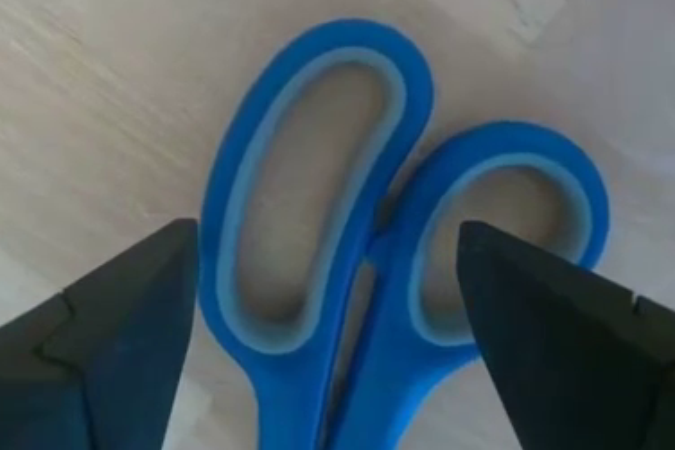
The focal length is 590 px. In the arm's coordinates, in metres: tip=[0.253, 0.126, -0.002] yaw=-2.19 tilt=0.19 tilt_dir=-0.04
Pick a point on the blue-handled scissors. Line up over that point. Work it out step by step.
Blue-handled scissors: pixel (377, 244)
Going straight down, the gripper lands at: (343, 230)
Offset right in the image ≈ 0.007 m
Offset up in the image ≈ -0.003 m
Image right, in the arm's axes = (cos(yaw), sin(yaw)) = (cos(-2.19), sin(-2.19)) = (-0.580, -0.814)
Image up, in the arm's axes = (-sin(yaw), cos(yaw)) = (0.814, -0.580)
Move = offset right × image right + offset up × image up = 0.007 × (-0.580, -0.814) + (-0.003) × (0.814, -0.580) = (-0.007, -0.004) m
Target = tip + move = (0.253, 0.126) + (-0.007, -0.004) = (0.246, 0.122) m
Distance to move = √((-0.007)² + (-0.004)²) = 0.008 m
Lined up to begin with (within 0.02 m)? 0.008 < 0.02, so yes
